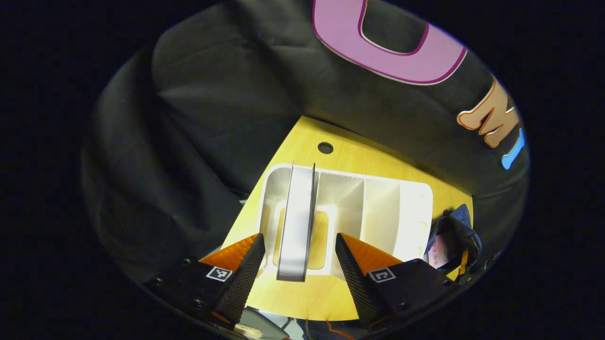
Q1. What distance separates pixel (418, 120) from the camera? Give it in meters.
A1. 0.294 m

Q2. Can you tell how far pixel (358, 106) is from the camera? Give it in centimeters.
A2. 36.8 cm

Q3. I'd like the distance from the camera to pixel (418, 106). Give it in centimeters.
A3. 25.2 cm

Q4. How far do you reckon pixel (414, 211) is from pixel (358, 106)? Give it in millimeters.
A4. 343 mm

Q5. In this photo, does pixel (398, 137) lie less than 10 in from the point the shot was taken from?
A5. no

